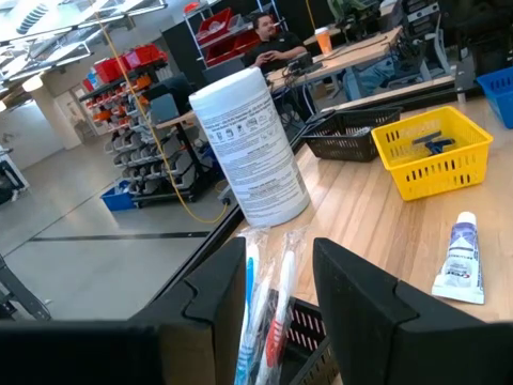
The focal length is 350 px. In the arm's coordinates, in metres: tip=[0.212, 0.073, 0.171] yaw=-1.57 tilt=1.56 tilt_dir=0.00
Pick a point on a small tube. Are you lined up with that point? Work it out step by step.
Small tube: pixel (456, 285)
Spot straight below the gripper: below the image
Offset right in the image ≈ 0.113 m
Offset up in the image ≈ 0.146 m
Image right, in the arm's axes = (cos(yaw), sin(yaw)) = (cos(-1.57), sin(-1.57)) = (0.001, -1.000)
Image up, in the arm's axes = (-sin(yaw), cos(yaw)) = (1.000, 0.001)
Move = offset right * image right + offset up * image up = 0.113 * (0.001, -1.000) + 0.146 * (1.000, 0.001) = (0.146, -0.113) m
Target = tip + move = (0.212, 0.073) + (0.146, -0.113) = (0.358, -0.040) m
Distance to move = sqrt(0.146^2 + (-0.113)^2) = 0.185 m
Lined up (within 0.02 m)? 0.185 >= 0.02, so no
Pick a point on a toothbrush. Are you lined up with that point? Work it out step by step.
Toothbrush: pixel (276, 338)
Spot straight below the gripper: below the image
Offset right in the image ≈ -0.038 m
Offset up in the image ≈ 0.107 m
Image right, in the arm's axes = (cos(yaw), sin(yaw)) = (cos(-1.57), sin(-1.57)) = (0.001, -1.000)
Image up, in the arm's axes = (-sin(yaw), cos(yaw)) = (1.000, 0.001)
Move = offset right * image right + offset up * image up = -0.038 * (0.001, -1.000) + 0.107 * (1.000, 0.001) = (0.107, 0.038) m
Target = tip + move = (0.212, 0.073) + (0.107, 0.038) = (0.319, 0.111) m
Distance to move = sqrt(0.107^2 + 0.038^2) = 0.114 m
Lined up (within 0.02 m)? 0.114 >= 0.02, so no
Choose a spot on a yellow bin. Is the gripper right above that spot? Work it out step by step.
Yellow bin: pixel (429, 175)
Spot straight below the gripper: below the image
Offset right in the image ≈ 0.164 m
Offset up in the image ≈ 0.288 m
Image right, in the arm's axes = (cos(yaw), sin(yaw)) = (cos(-1.57), sin(-1.57)) = (0.001, -1.000)
Image up, in the arm's axes = (-sin(yaw), cos(yaw)) = (1.000, 0.001)
Move = offset right * image right + offset up * image up = 0.164 * (0.001, -1.000) + 0.288 * (1.000, 0.001) = (0.288, -0.164) m
Target = tip + move = (0.212, 0.073) + (0.288, -0.164) = (0.500, -0.091) m
Distance to move = sqrt(0.288^2 + (-0.164)^2) = 0.331 m
Lined up (within 0.02 m)? 0.331 >= 0.02, so no
